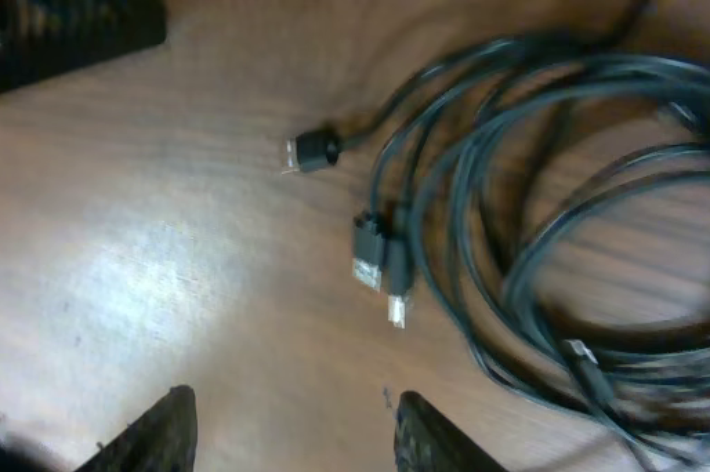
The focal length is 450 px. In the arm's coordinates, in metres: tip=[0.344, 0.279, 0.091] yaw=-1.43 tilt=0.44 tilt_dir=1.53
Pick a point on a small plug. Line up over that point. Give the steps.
Small plug: pixel (314, 146)
Going straight down, the gripper lands at: (407, 256)
Gap right in the image ≈ -0.040 m
Gap up in the image ≈ 0.041 m
Image right, in the arm's axes = (cos(yaw), sin(yaw)) = (cos(-1.43), sin(-1.43)) = (0.140, -0.990)
Image up, in the arm's axes = (-sin(yaw), cos(yaw)) = (0.990, 0.140)
Move = gap right * image right + gap up * image up = -0.040 * (0.140, -0.990) + 0.041 * (0.990, 0.140) = (0.035, 0.045) m
New position = tip + move = (0.344, 0.279) + (0.035, 0.045) = (0.379, 0.324) m
Length of the move = sqrt(0.035^2 + 0.045^2) = 0.057 m
Already lined up (within 0.02 m)? 0.057 >= 0.02, so no
